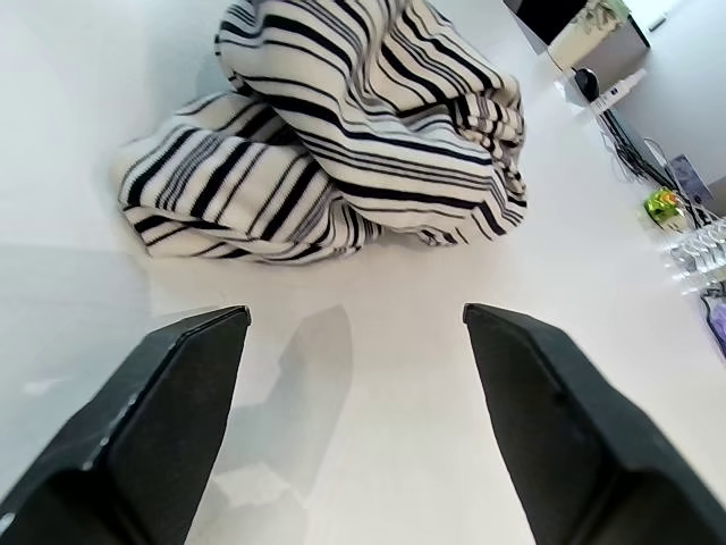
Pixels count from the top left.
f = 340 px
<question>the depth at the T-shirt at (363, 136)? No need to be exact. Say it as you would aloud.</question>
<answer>One hundred twenty-nine millimetres.</answer>
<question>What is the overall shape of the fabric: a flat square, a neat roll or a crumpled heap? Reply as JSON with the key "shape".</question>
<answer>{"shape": "crumpled heap"}</answer>
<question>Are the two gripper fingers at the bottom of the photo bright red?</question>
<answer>No, the gripper fingers are black.</answer>
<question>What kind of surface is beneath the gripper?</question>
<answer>A smooth white tabletop</answer>
